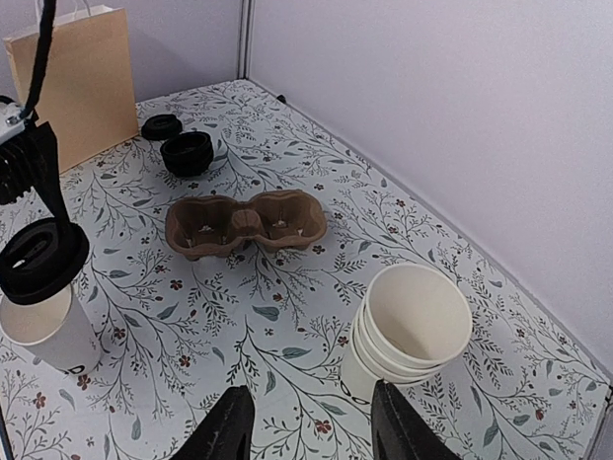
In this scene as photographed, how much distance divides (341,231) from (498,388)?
12.61 inches

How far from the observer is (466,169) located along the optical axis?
1.692 ft

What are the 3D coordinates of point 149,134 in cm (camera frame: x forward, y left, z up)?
(61.7, 32.0, 19.4)

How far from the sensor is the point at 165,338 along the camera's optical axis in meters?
0.35

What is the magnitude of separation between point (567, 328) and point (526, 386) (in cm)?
17.7

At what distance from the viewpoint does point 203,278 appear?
41.3 centimetres

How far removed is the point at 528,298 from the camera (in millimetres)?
456

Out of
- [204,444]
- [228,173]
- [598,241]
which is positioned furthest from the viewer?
[228,173]

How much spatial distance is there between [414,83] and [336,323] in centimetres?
42.2

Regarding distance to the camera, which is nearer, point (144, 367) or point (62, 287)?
point (62, 287)

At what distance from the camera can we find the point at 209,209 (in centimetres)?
45.7

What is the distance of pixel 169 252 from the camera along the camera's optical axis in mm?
433

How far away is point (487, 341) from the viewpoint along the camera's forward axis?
397mm

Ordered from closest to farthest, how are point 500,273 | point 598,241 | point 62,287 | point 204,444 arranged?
point 204,444 → point 62,287 → point 598,241 → point 500,273

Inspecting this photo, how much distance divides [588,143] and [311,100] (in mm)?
593

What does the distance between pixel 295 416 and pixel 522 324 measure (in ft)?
1.17

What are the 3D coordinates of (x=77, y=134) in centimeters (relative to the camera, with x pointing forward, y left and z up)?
(50.5, 42.3, 17.5)

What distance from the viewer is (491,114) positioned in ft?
1.45

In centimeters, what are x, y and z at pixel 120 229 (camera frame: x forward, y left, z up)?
(44.7, 27.5, 0.0)

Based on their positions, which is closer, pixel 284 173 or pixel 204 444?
pixel 204 444

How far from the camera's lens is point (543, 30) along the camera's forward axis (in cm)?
32.2

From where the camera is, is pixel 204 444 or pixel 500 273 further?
pixel 500 273

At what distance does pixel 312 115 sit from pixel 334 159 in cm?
19.7
